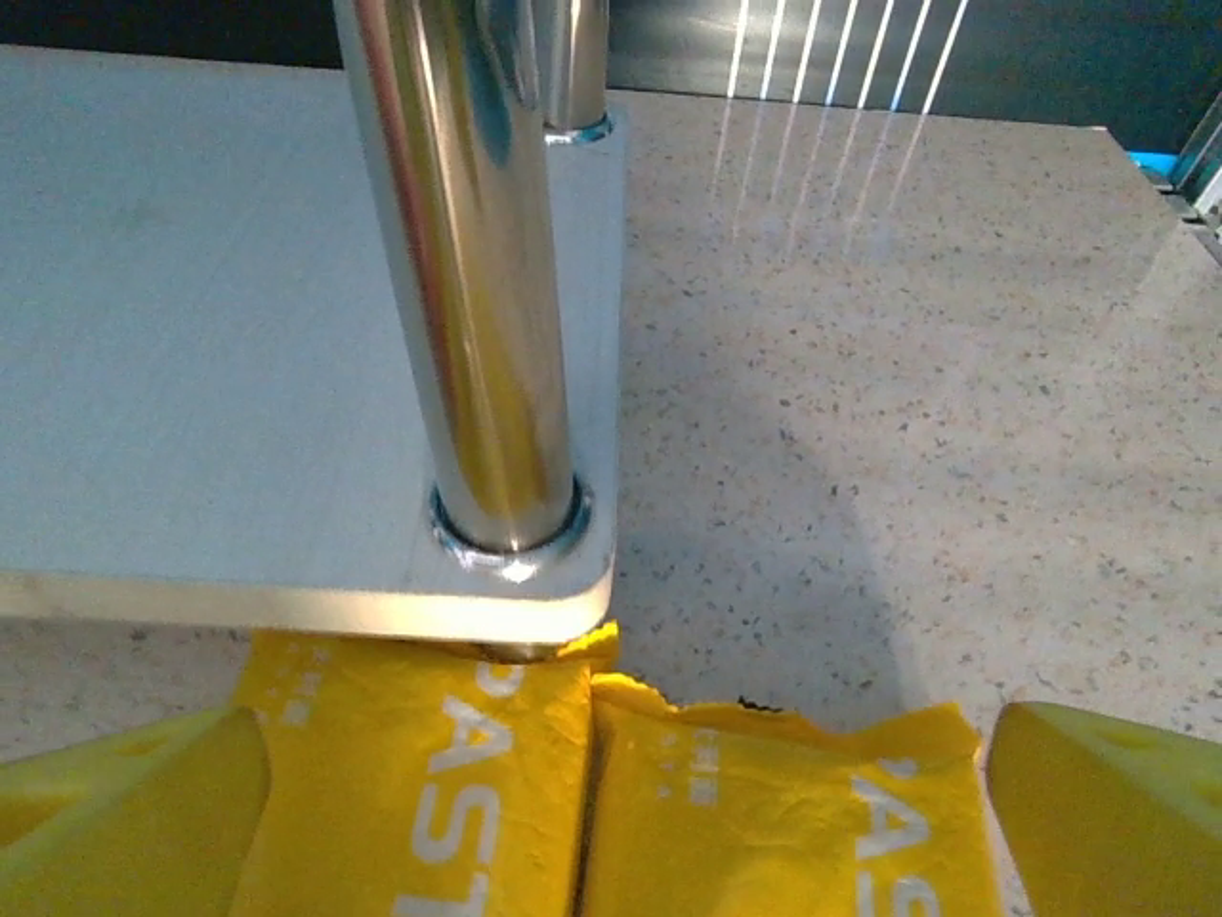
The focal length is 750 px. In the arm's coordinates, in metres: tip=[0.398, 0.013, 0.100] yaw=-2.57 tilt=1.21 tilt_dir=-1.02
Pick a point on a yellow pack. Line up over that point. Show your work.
Yellow pack: at (732, 810)
Spot straight below the gripper: (601, 876)
Gap right in the image ≈ 0.025 m
Gap up in the image ≈ 0.010 m
Image right, in the arm's axes = (cos(yaw), sin(yaw)) = (cos(-2.57), sin(-2.57)) = (-0.841, -0.541)
Image up, in the arm's axes = (-sin(yaw), cos(yaw)) = (0.541, -0.841)
Move = gap right · image right + gap up · image up = 0.025 · (-0.841, -0.541) + 0.010 · (0.541, -0.841) = (-0.016, -0.022) m
Goal = tip + move = (0.398, 0.013) + (-0.016, -0.022) = (0.382, -0.009) m
Distance to move = √((-0.016)² + (-0.022)²) = 0.027 m
Already lined up (within 0.02 m)? 0.027 ≥ 0.02, so no
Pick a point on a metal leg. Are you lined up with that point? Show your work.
Metal leg: at (443, 75)
Spot straight below the gripper: (601, 876)
Gap right in the image ≈ -0.024 m
Gap up in the image ≈ 0.051 m
Image right, in the arm's axes = (cos(yaw), sin(yaw)) = (cos(-2.57), sin(-2.57)) = (-0.841, -0.541)
Image up, in the arm's axes = (-sin(yaw), cos(yaw)) = (0.541, -0.841)
Move = gap right · image right + gap up · image up = -0.024 · (-0.841, -0.541) + 0.051 · (0.541, -0.841) = (0.048, -0.030) m
Goal = tip + move = (0.398, 0.013) + (0.048, -0.030) = (0.446, -0.017) m
Distance to move = √(0.048² + (-0.030)²) = 0.057 m
Lined up (within 0.02 m)? 0.057 ≥ 0.02, so no
